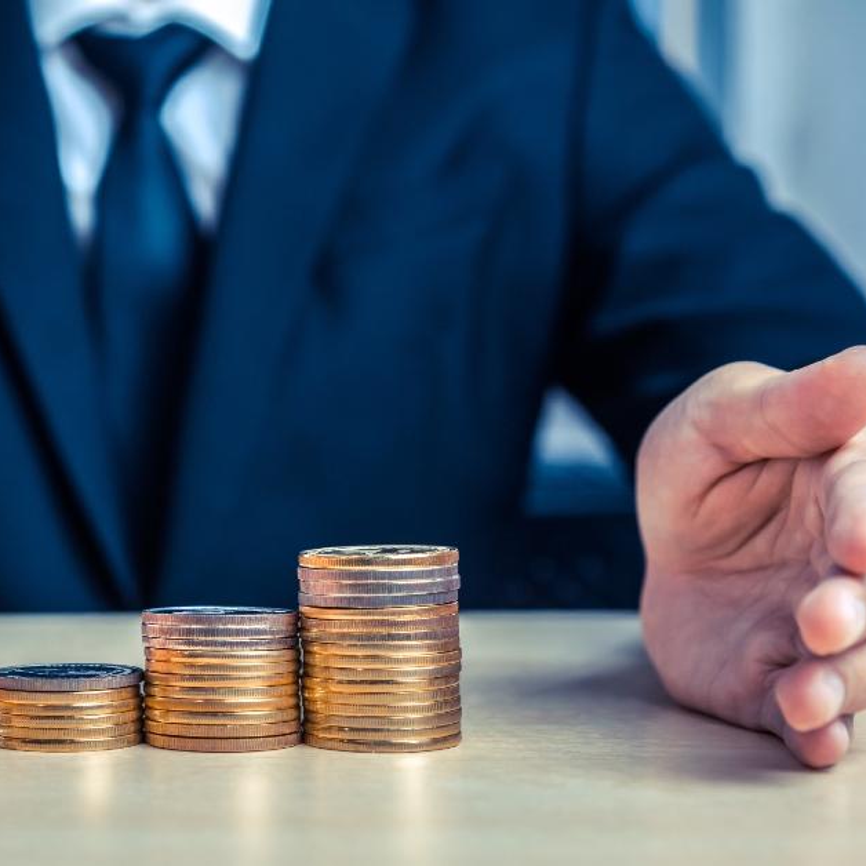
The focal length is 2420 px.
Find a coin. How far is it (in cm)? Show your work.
Position in the image: (378, 574)
Edges: (295, 575), (459, 571)
Span in pixels = sqrt((459 - 295)^2 + (575 - 571)^2) = 164 px
Physical span: about 2.8 cm
Distance from the camera = focal length * physical span / span in pixels = 2420 * 2.8 / 164 = 41.3 cm
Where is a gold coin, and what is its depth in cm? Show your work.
Position in the image: (379, 557)
Edges: (297, 559), (459, 555)
Span in pixels = sqrt((459 - 297)^2 + (559 - 555)^2) = 162 px
Physical span: about 2.8 cm
Distance from the camera = focal length * physical span / span in pixels = 2420 * 2.8 / 162 = 41.8 cm
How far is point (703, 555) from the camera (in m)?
0.432
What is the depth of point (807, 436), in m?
0.389
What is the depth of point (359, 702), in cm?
39.9
